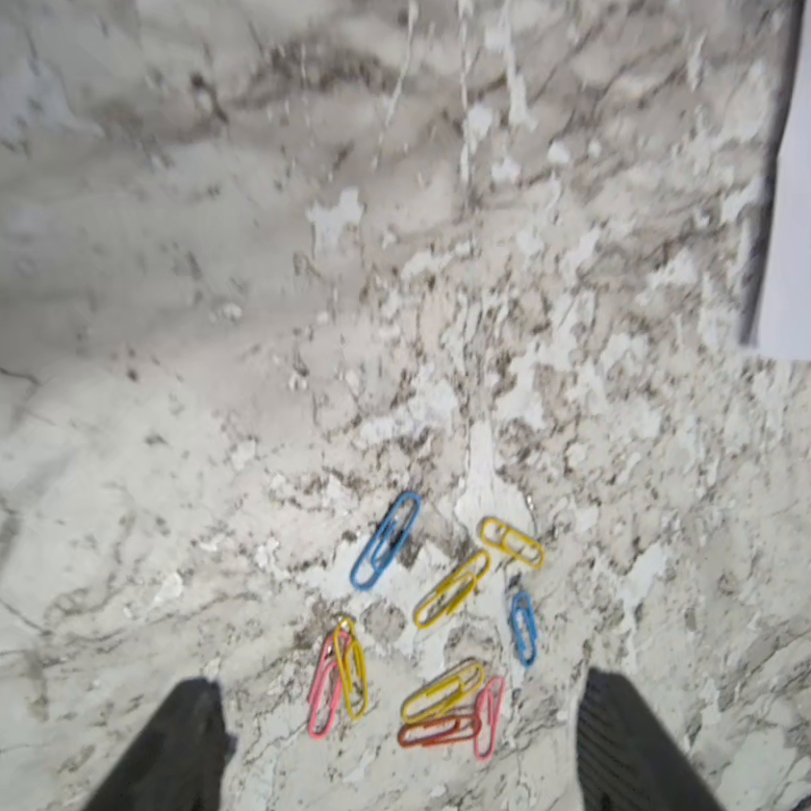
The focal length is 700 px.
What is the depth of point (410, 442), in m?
0.190
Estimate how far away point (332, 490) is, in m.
0.180
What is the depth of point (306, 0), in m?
0.161
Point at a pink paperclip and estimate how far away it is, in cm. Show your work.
Position in the image: (324, 698)
Edge pixels: (323, 739), (329, 633)
Span in the image = √((329 − 323)² + (739 − 633)²) = 106 px
Actual span ≈ 2.8 cm
Distance = focal length × actual span / span in the image = 700 × 2.8 / 106 = 18.5 cm
